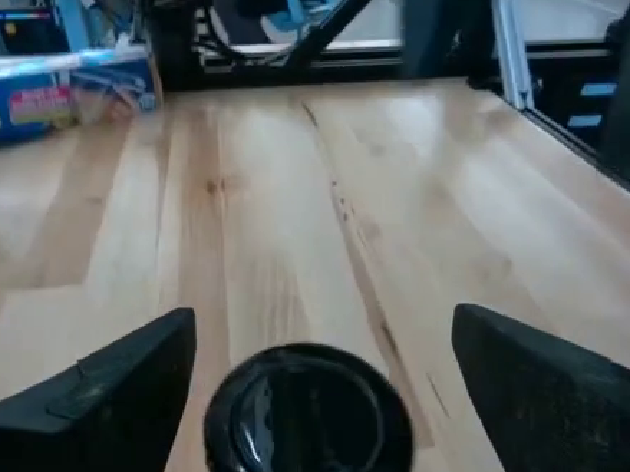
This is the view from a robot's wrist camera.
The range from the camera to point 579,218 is 35.4 centimetres.
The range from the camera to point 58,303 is 26.0 centimetres.
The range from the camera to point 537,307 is 27.7 centimetres.
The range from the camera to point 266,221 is 33.4 centimetres.
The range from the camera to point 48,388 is 6.3 centimetres.
